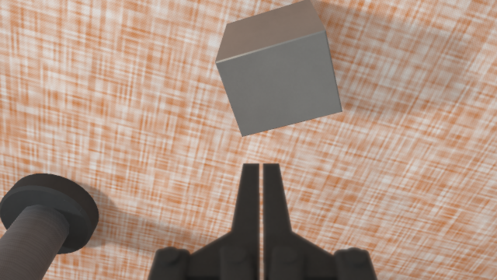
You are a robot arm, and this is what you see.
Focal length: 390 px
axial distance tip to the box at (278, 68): 4 inches
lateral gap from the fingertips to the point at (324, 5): right: 2 inches
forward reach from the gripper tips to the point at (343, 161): 8 inches
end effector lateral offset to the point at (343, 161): right: 3 inches
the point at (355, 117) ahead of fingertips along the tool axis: 8 inches
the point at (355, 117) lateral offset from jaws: right: 3 inches
